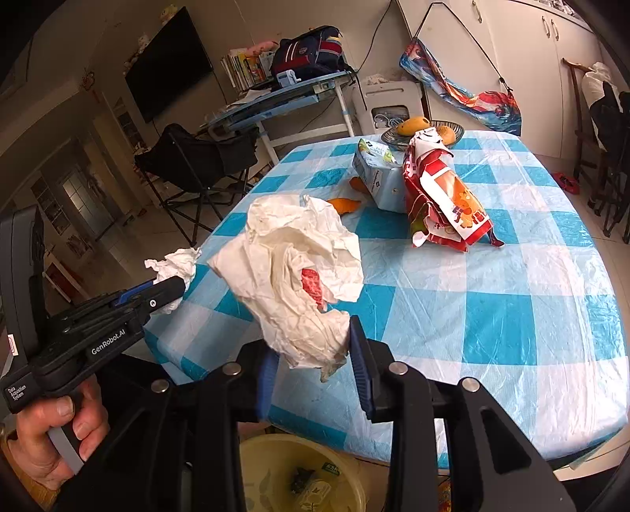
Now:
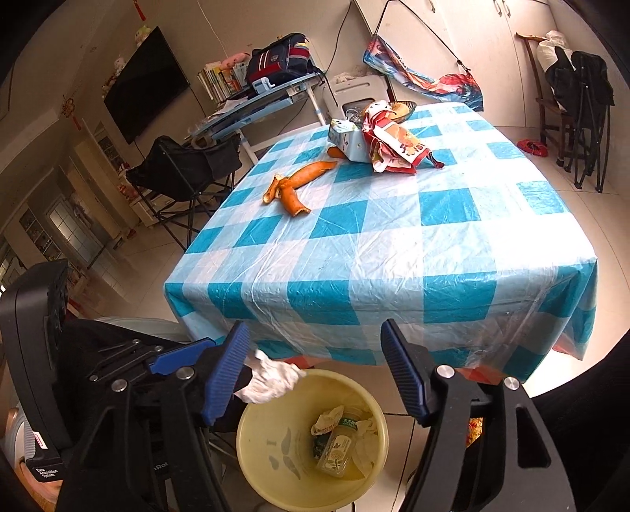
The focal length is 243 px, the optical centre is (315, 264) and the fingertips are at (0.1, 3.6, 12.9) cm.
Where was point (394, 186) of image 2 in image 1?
[435, 270]
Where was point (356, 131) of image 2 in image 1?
[393, 171]
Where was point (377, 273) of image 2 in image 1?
[385, 435]
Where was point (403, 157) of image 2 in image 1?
[455, 228]
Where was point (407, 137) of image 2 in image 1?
[465, 196]
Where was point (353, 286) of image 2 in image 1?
[351, 442]
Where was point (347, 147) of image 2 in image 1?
[378, 189]
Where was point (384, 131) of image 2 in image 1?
[434, 181]
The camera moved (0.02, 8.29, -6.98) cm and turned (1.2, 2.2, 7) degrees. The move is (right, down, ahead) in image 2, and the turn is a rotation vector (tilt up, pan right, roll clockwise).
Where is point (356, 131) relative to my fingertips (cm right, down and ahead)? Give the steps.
In image 1: (393, 171)
Lens distortion: too large to triangulate
Depth by eye ≈ 27.8 cm
Right of the camera ≈ 5.4 cm
Down from the camera ≈ -17.2 cm
From the fingertips = (right, down, depth) - fingertips = (5.4, -17.2, 27.8) - (0.1, 3.6, 12.9) = (5.3, -20.8, 14.9) cm
Between the fingers? no
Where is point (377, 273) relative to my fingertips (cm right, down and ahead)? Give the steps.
In image 1: (385, 435)
Lens distortion: too large to triangulate
Depth by eye ≈ 17.4 cm
Right of the camera ≈ 4.6 cm
Down from the camera ≈ 0.7 cm
From the fingertips = (right, down, depth) - fingertips = (4.6, 0.7, 17.4) - (0.1, 3.6, 12.9) = (4.5, -2.9, 4.5) cm
Between the fingers? no
